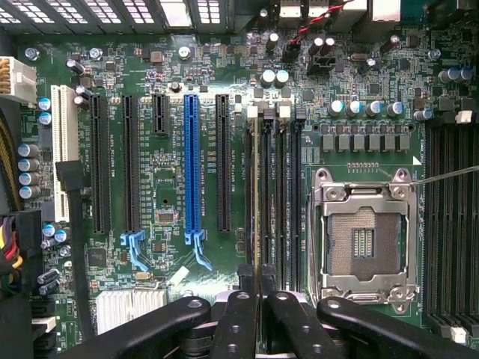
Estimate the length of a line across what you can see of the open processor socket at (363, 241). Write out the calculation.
True size ≈ 7.6 cm
Endpoints: (308, 241), (415, 241)
Apparent size = 415 - 308 = 107 px
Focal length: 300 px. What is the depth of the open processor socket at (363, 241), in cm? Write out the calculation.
Depth = focal length · true size / apparent size = 300 · 7.6 / 107 = 21.3 cm
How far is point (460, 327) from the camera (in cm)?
19.5
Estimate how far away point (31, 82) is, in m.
0.188
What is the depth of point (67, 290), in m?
0.202
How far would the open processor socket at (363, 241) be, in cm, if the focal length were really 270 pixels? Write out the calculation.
Depth = focal length · true size / apparent size = 270 · 7.6 / 107 = 19.2 cm
